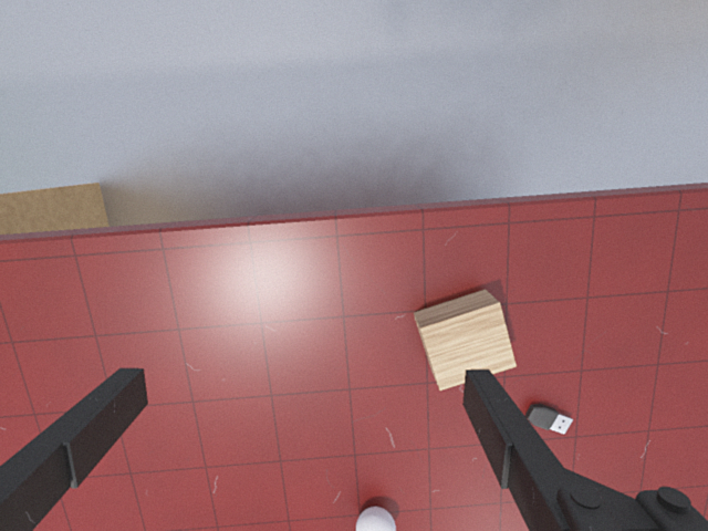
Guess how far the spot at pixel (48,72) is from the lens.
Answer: 88 cm
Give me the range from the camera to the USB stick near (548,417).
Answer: 27 cm
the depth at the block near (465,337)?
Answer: 24 cm
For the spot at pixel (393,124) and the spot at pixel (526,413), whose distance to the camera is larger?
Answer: the spot at pixel (393,124)
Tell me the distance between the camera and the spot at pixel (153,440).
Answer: 28 cm
